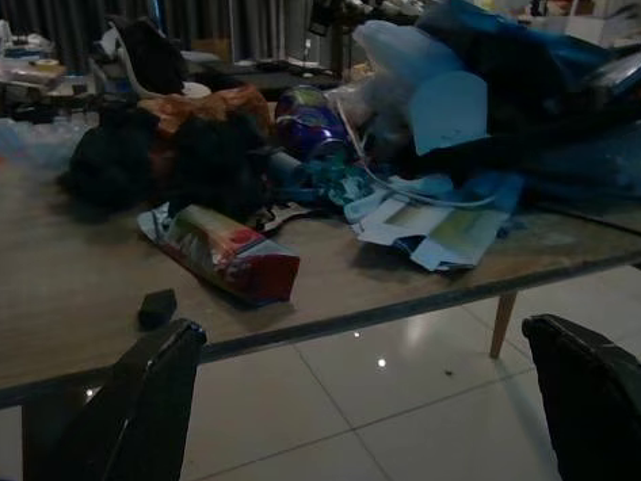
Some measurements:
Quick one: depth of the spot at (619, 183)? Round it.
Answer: ~49 centimeters.
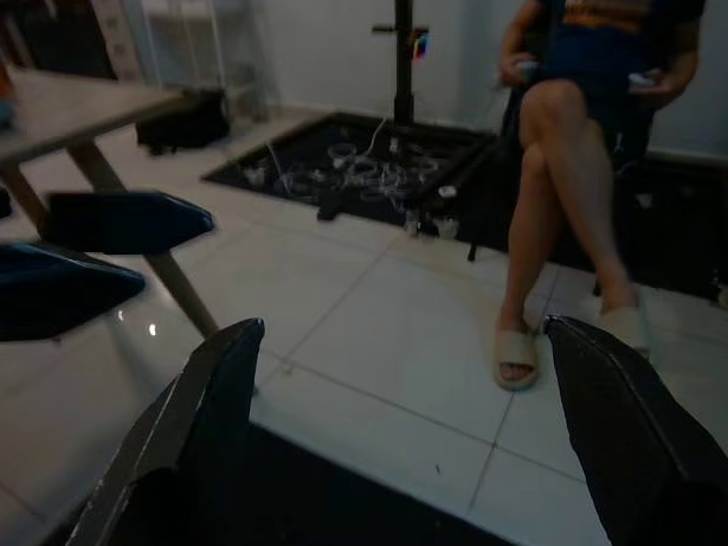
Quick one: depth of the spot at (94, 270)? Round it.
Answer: ~17 centimeters.
